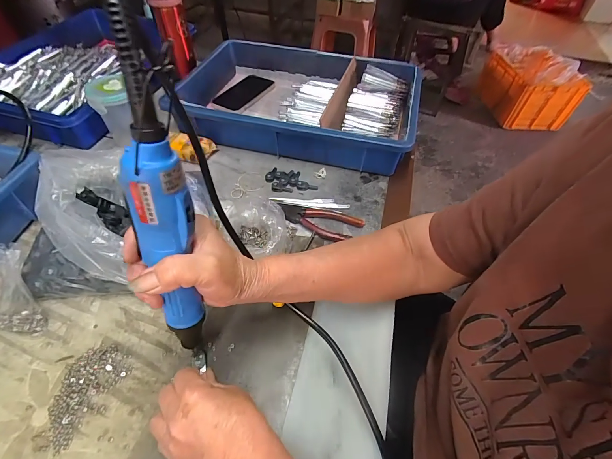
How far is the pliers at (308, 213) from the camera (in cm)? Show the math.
Opposite edges: (282, 209), (364, 225)
True span across the view: about 12.6 cm
Apparent span = sqrt((364 - 282)^2 + (225 - 209)^2) = 84 px
Focal length: about 310 px
Distance from the camera = focal length * true span / apparent span = 310 * 12.6 / 84 = 46.5 cm
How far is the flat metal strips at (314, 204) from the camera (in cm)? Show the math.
Opposite edges: (269, 199), (350, 205)
True span across the view: about 12.7 cm
Apparent span = sqrt((350 - 269)^2 + (205 - 199)^2) = 81 px
Distance from the camera = focal length * true span / apparent span = 310 * 12.7 / 81 = 48.6 cm
